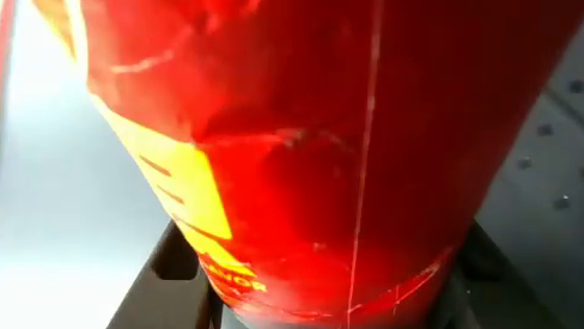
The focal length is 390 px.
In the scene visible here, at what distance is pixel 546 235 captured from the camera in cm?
19.0

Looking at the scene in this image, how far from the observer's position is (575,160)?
0.564 ft

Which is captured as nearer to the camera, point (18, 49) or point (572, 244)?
point (572, 244)

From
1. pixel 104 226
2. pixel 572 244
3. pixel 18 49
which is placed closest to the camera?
pixel 572 244

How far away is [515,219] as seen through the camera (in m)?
0.20

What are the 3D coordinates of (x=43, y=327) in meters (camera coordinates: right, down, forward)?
(-0.128, 0.084, 0.200)

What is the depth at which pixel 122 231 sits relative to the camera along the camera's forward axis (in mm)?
231

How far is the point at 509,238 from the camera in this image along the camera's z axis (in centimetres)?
19.8

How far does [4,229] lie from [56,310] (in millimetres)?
74

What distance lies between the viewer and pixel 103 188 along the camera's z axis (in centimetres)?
25.3

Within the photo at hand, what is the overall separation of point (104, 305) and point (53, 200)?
89mm

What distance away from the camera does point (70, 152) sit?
276mm

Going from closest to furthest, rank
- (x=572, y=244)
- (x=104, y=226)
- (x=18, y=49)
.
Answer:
(x=572, y=244), (x=104, y=226), (x=18, y=49)

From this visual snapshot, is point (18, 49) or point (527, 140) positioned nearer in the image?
point (527, 140)

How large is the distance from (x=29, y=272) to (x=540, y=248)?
27.3 centimetres

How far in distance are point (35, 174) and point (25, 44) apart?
0.17 metres

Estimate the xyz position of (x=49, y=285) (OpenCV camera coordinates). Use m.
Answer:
(-0.134, 0.067, 0.214)

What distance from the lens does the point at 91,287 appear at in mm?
211

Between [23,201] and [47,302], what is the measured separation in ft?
0.26

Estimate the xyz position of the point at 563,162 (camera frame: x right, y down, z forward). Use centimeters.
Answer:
(12.4, -0.1, 17.8)

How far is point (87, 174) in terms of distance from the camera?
0.26 metres

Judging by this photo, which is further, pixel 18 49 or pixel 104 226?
pixel 18 49

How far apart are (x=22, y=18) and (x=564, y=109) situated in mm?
468
